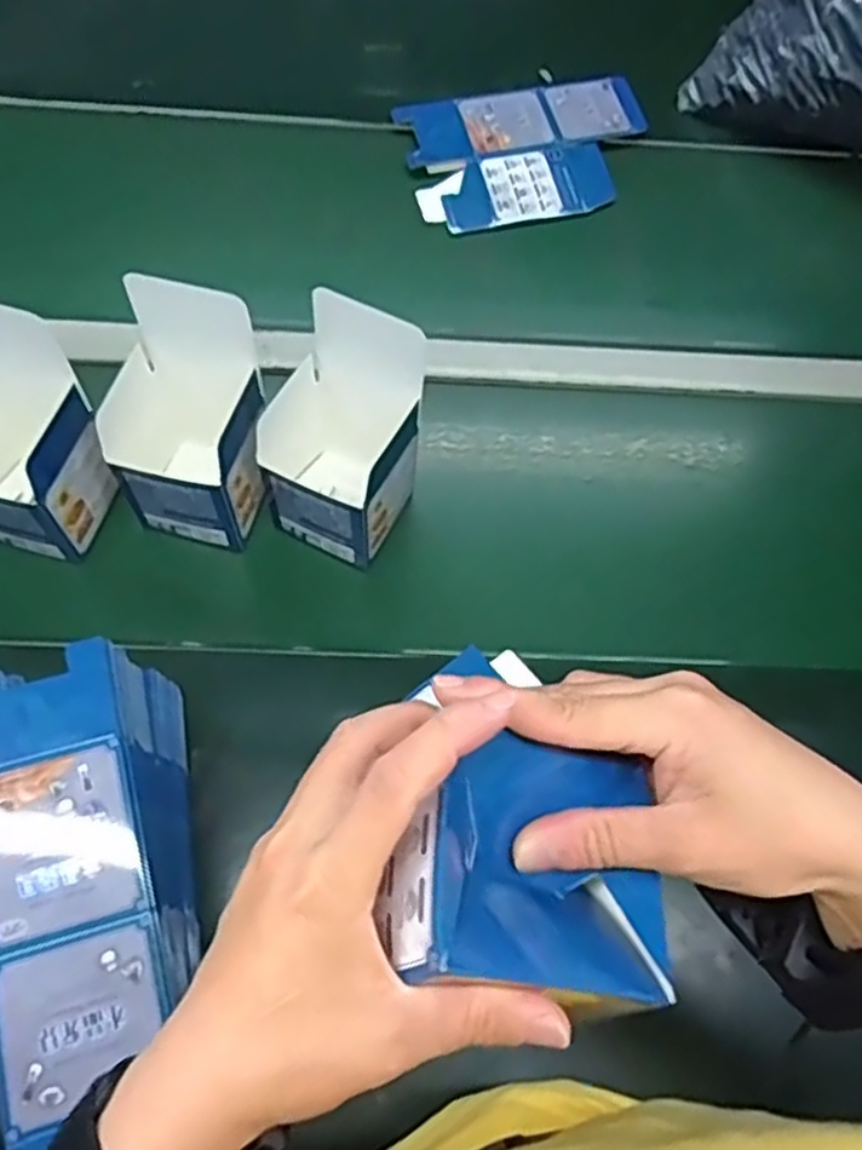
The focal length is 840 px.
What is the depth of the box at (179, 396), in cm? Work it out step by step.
Edges: (182, 282), (182, 538)
Physical size ~ 17.6 cm
Size in the image = 538 - 282 = 256 px
Depth = focal length * physical size / size in the image = 840 * 17.6 / 256 = 57.8 cm
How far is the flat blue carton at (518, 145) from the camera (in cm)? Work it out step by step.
Edges: (406, 163), (647, 128)
Physical size ~ 23.6 cm
Size in the image = sqrt((647 - 406)**2 + (163 - 128)**2) = 244 px
Depth = focal length * physical size / size in the image = 840 * 23.6 / 244 = 81.2 cm
